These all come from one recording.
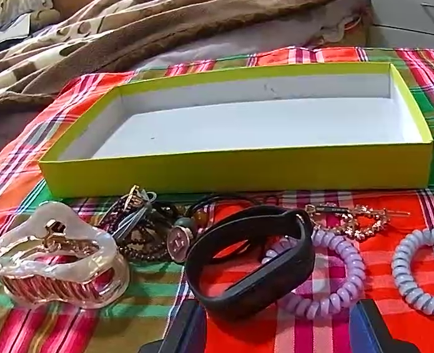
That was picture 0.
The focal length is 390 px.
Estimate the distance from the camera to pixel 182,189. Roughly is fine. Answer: 256 millimeters
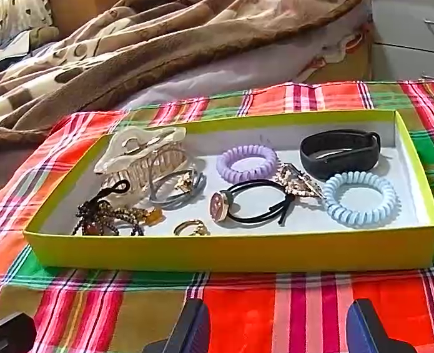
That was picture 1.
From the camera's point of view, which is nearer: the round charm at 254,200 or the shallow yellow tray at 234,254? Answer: the shallow yellow tray
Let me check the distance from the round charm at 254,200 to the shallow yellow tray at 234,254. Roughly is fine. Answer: 73 millimeters
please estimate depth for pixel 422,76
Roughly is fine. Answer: 824 millimeters
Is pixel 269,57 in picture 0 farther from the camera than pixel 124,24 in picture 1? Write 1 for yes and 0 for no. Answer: 0
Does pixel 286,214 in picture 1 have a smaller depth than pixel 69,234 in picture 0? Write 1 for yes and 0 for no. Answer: 0
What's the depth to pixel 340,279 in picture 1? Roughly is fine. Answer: 203 millimeters
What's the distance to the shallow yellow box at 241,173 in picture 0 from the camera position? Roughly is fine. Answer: 238 millimeters
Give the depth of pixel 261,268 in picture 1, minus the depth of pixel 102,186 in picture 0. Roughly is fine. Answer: -53 millimeters
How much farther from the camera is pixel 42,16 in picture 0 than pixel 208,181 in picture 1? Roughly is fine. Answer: 1872 millimeters
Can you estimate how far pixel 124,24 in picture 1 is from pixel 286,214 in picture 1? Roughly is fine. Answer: 1270 millimeters
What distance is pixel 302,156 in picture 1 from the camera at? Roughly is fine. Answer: 294 millimeters
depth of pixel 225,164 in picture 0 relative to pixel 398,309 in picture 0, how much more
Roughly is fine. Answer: 81 millimeters
